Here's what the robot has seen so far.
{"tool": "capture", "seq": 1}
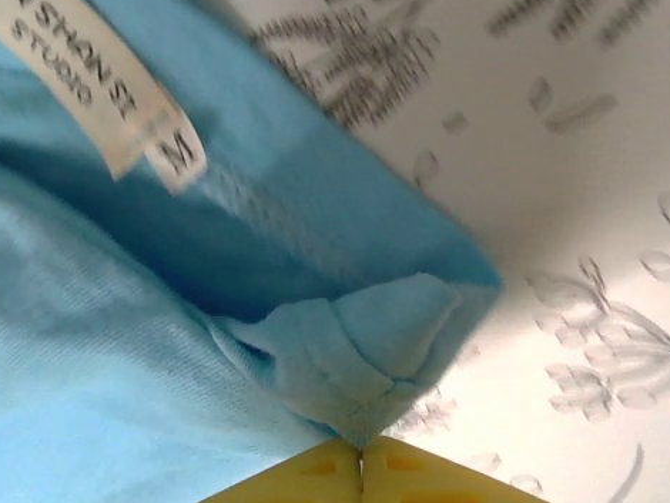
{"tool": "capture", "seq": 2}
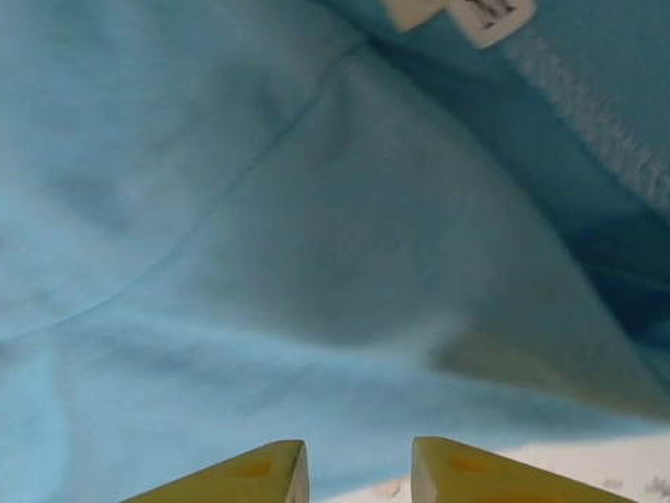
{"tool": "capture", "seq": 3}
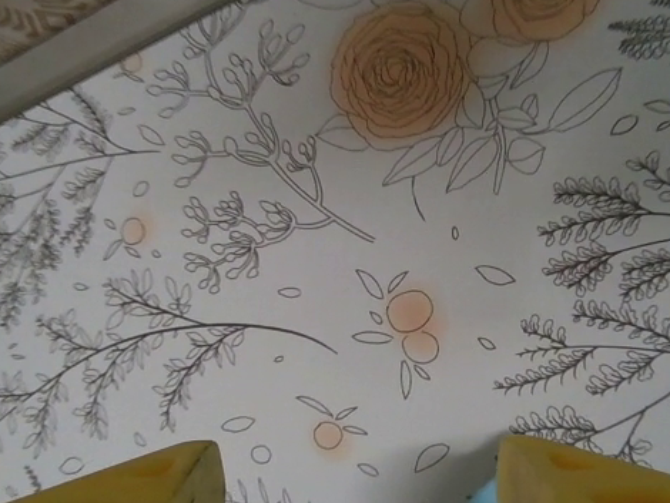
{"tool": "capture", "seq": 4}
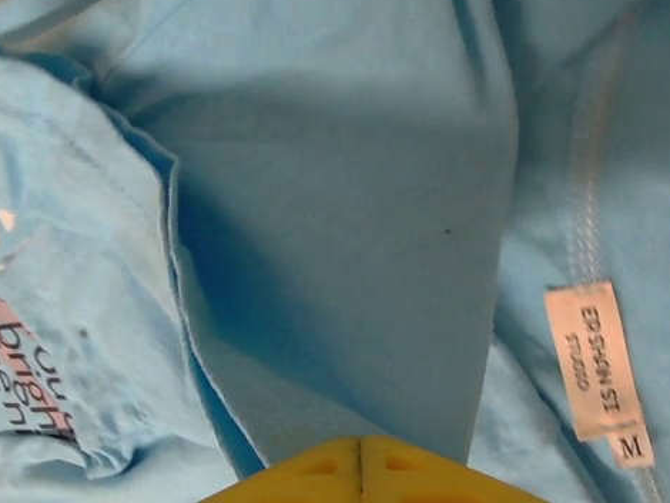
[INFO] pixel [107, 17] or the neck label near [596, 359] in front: the neck label near [596, 359]
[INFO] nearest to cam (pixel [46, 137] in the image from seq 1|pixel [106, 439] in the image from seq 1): pixel [46, 137] in the image from seq 1
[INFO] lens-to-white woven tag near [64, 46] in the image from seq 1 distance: 9.1 cm
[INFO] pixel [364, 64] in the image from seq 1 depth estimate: 8.2 cm
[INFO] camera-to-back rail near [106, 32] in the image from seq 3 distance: 19.6 cm
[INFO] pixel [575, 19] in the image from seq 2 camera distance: 8.0 cm
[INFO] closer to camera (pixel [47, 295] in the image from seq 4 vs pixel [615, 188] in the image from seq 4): pixel [615, 188] in the image from seq 4
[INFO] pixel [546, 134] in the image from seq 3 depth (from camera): 13.7 cm
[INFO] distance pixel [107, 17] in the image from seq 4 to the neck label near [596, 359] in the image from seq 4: 16.9 cm
